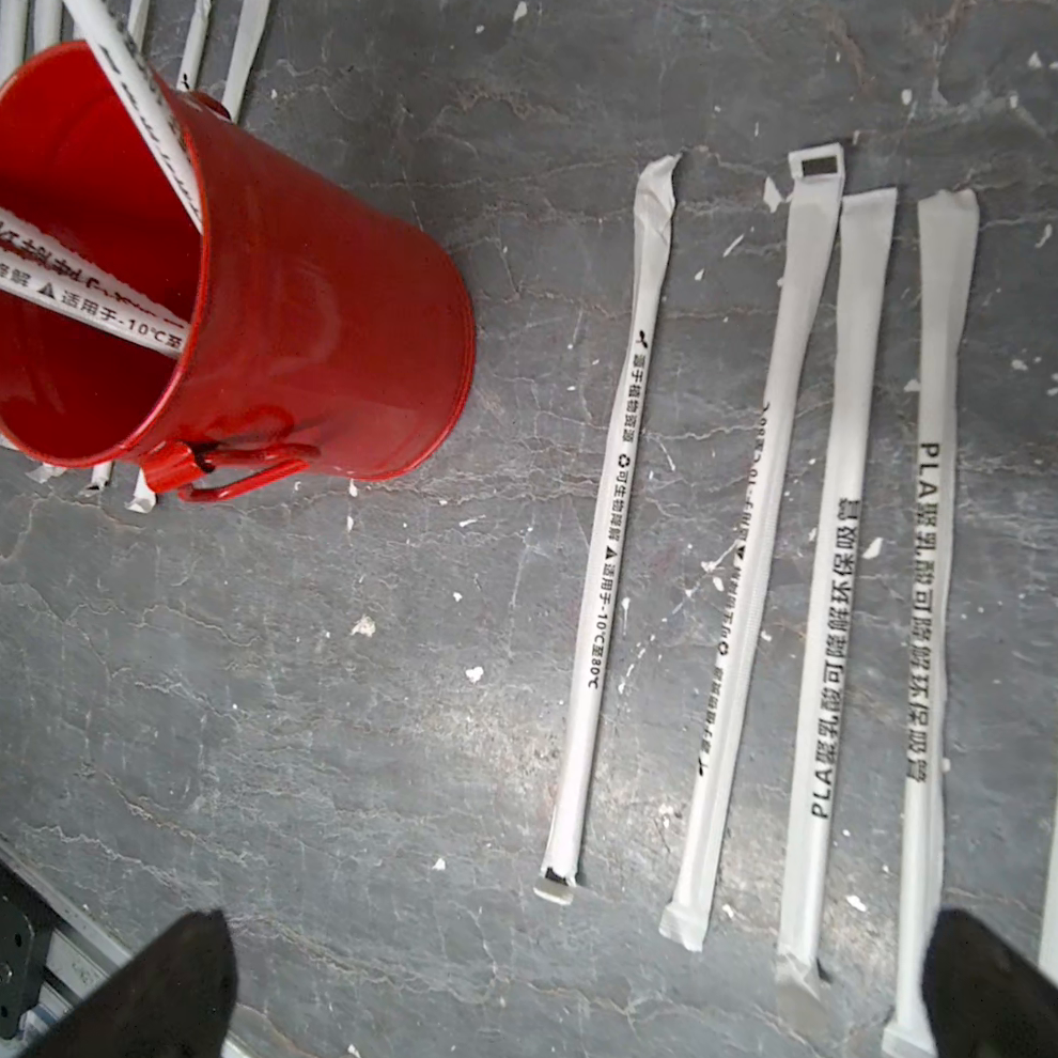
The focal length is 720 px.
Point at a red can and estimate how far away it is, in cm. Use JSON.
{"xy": [323, 368], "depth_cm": 19.7}
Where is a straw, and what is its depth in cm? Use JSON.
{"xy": [74, 297], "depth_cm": 18.2}
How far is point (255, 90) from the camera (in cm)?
29.5
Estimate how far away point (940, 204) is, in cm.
20.1
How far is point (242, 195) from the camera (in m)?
0.17
